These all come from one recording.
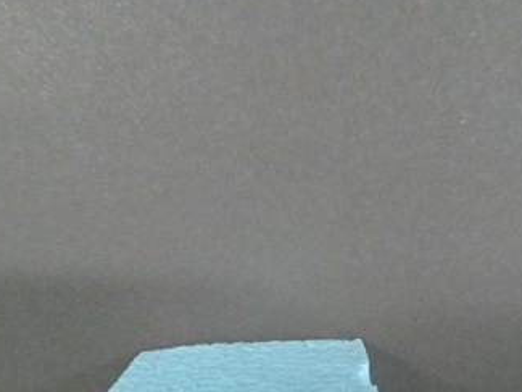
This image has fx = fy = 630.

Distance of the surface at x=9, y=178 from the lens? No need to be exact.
It's about 0.16 meters away.

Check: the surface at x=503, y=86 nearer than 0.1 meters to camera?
no

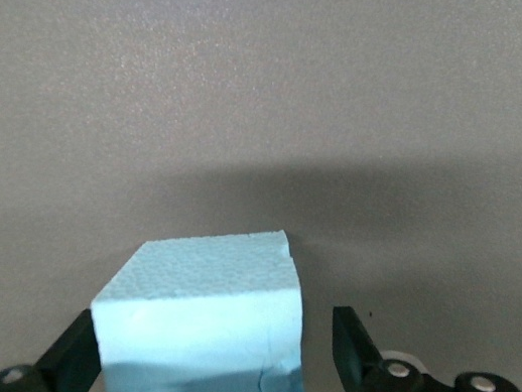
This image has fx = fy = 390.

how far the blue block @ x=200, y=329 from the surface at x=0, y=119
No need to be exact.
Looks like 0.11 meters.

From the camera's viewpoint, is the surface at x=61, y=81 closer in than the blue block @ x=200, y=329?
no

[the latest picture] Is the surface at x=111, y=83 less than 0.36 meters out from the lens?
yes

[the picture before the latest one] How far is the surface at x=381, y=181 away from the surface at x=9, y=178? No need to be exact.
approx 0.09 meters

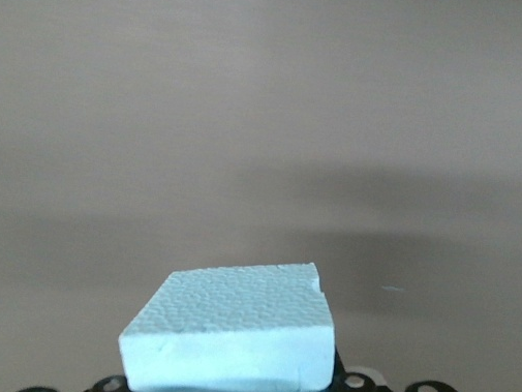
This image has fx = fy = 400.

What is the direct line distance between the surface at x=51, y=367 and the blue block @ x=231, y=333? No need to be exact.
Looks like 0.36 meters.

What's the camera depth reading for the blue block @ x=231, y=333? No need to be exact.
That's 0.10 meters.

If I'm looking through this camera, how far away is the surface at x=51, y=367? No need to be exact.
Estimated at 0.38 meters.

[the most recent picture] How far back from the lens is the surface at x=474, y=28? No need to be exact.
Looks like 0.29 meters.

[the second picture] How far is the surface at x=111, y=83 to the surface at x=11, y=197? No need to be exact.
The distance is about 0.06 meters.

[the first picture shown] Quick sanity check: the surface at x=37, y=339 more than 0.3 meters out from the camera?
no

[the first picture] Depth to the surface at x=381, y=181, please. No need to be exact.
It's about 0.15 meters away.

